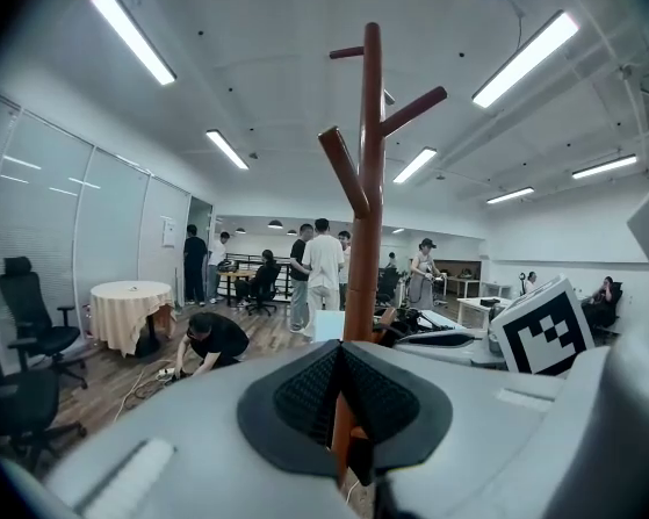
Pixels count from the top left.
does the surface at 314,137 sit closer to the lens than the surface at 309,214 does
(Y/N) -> Y.
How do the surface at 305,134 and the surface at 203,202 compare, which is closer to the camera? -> surface at 305,134
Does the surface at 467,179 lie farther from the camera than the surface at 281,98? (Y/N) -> Y.
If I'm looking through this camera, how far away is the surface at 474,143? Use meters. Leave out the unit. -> 2.19
